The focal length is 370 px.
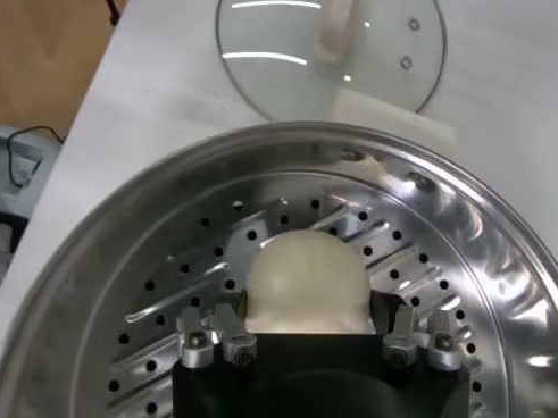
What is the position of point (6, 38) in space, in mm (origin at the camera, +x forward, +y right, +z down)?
(1272, -916, -574)

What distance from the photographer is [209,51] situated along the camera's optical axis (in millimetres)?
446

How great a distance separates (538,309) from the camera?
7.77 inches

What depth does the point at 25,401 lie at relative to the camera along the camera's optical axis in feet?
0.591

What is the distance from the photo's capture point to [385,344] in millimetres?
149

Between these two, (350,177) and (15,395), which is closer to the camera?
(15,395)

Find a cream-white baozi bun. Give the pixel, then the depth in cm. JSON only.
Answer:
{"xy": [304, 284], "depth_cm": 22.3}

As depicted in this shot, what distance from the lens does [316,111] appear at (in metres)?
0.434

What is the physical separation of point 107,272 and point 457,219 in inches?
8.57

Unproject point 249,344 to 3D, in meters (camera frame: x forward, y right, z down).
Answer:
(0.146, -0.011, 0.053)

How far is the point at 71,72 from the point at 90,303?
1288mm

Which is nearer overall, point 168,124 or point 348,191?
point 348,191

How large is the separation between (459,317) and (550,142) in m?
0.326

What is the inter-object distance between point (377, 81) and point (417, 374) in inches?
14.79

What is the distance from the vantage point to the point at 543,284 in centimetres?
19.0

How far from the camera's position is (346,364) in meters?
0.144

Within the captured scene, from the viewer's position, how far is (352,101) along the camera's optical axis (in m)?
0.230

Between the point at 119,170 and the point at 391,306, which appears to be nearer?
the point at 391,306
